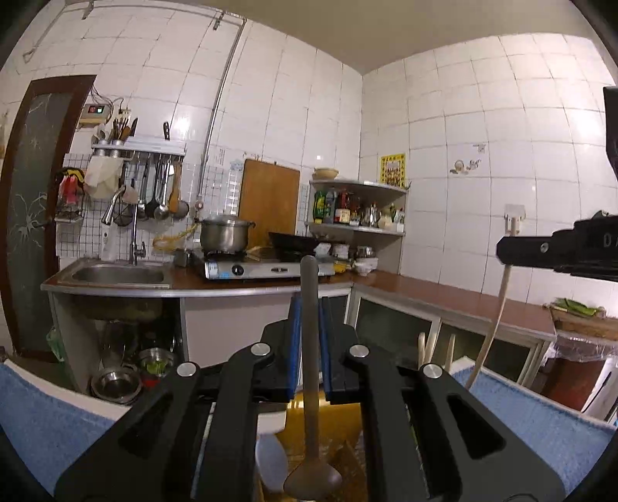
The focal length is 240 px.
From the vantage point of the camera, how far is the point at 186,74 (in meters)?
1.100

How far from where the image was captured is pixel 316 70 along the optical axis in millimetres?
1680

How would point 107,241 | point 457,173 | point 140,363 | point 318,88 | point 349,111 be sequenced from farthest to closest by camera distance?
1. point 349,111
2. point 318,88
3. point 457,173
4. point 107,241
5. point 140,363

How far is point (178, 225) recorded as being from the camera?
1227mm

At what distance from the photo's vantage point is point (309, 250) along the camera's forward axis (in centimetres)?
134.7

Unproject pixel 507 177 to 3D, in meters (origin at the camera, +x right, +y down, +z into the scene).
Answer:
(1.231, -0.423, 1.045)

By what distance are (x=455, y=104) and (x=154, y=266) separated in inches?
87.42

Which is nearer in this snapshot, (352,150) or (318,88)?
(318,88)

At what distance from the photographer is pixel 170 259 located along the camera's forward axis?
3.988ft

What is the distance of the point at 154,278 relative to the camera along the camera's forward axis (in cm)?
84.8

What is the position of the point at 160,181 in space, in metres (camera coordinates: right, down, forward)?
(-0.813, -0.354, 1.093)

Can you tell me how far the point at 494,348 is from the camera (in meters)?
0.679

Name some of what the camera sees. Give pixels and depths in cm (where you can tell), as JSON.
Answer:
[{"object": "dark grey spoon", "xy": [311, 371]}, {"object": "pale utensil", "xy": [491, 328]}, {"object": "brown L-shaped counter", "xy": [444, 297], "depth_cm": 105.8}, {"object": "yellow-brown wooden holder", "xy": [340, 429], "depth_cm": 14.3}, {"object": "white spoon", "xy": [271, 456]}]

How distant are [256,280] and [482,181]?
4.818 feet

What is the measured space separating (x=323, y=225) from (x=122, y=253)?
135.2cm

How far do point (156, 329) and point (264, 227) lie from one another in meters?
0.956

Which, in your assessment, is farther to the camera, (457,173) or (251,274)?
(457,173)

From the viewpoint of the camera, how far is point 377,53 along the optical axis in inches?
63.15
